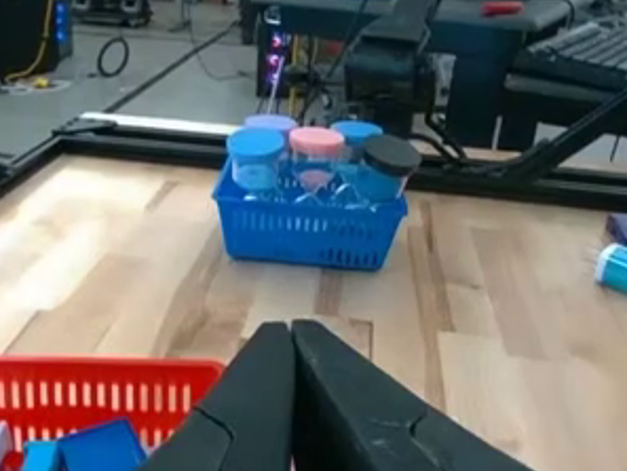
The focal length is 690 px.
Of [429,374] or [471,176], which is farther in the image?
[471,176]

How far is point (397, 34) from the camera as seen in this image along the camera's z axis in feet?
2.27

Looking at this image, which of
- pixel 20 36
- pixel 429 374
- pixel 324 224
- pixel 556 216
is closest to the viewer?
pixel 429 374

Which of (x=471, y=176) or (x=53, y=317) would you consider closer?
(x=53, y=317)

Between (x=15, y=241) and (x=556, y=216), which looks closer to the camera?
(x=15, y=241)

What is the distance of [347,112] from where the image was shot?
28.64 inches

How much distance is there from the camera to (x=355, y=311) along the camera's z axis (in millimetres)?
505

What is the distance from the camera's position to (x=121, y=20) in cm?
507.3

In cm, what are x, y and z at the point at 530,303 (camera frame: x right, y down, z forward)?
(16.2, 5.1, 54.2)

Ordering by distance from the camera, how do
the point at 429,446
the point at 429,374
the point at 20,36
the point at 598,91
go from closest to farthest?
the point at 429,446 → the point at 429,374 → the point at 598,91 → the point at 20,36

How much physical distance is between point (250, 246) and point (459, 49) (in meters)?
0.59

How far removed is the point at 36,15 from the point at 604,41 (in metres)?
3.88

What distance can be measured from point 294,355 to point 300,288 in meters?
0.44

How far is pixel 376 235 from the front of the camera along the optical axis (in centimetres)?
54.3

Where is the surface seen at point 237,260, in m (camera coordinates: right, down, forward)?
(-0.064, 0.021, 0.557)

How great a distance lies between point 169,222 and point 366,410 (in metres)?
0.56

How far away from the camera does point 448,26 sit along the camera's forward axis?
99.7 centimetres

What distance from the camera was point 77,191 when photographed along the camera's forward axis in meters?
0.66

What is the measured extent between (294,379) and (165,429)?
0.27 m

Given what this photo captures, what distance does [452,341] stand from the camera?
48.0 centimetres

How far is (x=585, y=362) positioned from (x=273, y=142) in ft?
0.87

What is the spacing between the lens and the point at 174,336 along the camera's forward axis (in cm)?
44.9

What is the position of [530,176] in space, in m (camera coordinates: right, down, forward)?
(0.224, -0.062, 0.748)
